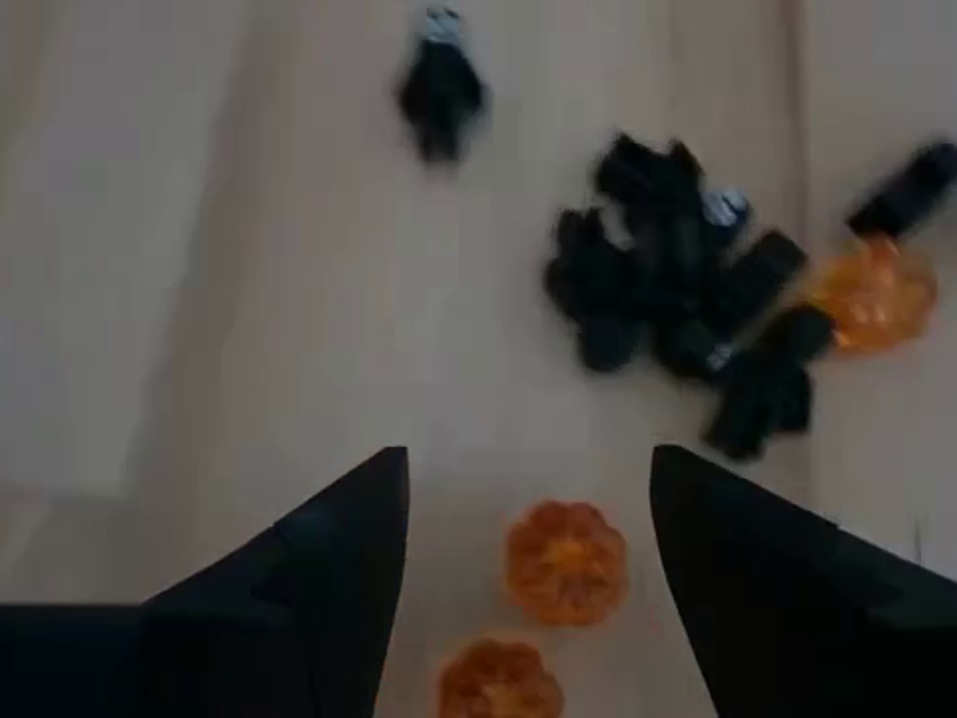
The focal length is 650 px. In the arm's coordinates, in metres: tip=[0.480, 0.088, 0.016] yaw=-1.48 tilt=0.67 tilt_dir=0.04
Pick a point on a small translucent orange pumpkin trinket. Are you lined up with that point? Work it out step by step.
Small translucent orange pumpkin trinket: pixel (567, 561)
Where the gripper would land if lowered straight down: (506, 489)
Gap right in the image: about 0.011 m
Gap up in the image: about -0.014 m
Image right, in the arm's axes = (cos(yaw), sin(yaw)) = (cos(-1.48), sin(-1.48)) = (0.091, -0.996)
Image up, in the arm's axes = (-sin(yaw), cos(yaw)) = (0.996, 0.091)
Move = gap right * image right + gap up * image up = 0.011 * (0.091, -0.996) + (-0.014) * (0.996, 0.091) = (-0.013, -0.012) m
Target = tip + move = (0.480, 0.088) + (-0.013, -0.012) = (0.467, 0.076) m
Distance to move = sqrt((-0.013)^2 + (-0.012)^2) = 0.018 m
Lined up (within 0.02 m)? 0.018 < 0.02, so yes
